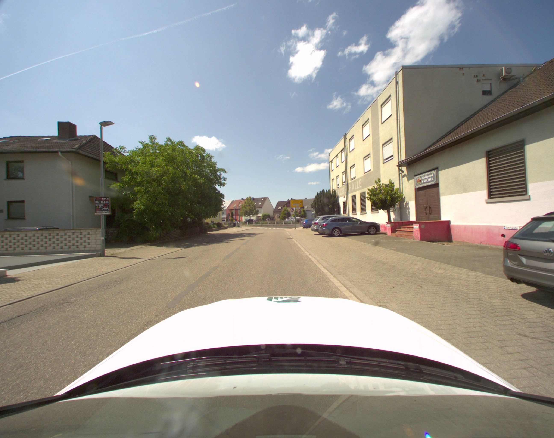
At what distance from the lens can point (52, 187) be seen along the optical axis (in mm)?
14433

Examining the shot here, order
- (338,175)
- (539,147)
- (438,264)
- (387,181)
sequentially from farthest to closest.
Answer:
(338,175)
(387,181)
(539,147)
(438,264)

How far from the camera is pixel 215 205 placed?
22.1 meters

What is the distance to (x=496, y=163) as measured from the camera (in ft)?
28.3

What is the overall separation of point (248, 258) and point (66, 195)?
1533 cm

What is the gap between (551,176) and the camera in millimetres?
6800

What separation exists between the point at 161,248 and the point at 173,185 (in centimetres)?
538

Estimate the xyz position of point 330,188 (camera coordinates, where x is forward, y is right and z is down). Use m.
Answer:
(32.65, 7.75, -4.48)

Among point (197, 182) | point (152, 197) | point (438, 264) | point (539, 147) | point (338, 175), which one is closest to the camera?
point (438, 264)

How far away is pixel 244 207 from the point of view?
2702 inches

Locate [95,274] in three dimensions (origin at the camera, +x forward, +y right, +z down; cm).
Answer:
(700, -626, 188)

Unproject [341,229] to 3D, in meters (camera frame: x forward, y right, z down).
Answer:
(15.51, 4.50, 0.87)

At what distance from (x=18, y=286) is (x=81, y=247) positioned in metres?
5.45

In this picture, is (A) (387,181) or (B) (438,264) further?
(A) (387,181)

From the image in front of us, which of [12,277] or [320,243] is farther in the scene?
[320,243]

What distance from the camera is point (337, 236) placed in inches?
607

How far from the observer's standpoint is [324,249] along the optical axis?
9.93 meters

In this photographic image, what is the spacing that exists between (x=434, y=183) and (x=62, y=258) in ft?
64.6

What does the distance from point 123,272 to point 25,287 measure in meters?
2.13

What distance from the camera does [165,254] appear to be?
433 inches

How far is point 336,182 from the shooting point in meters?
29.9

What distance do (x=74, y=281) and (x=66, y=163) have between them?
525 inches
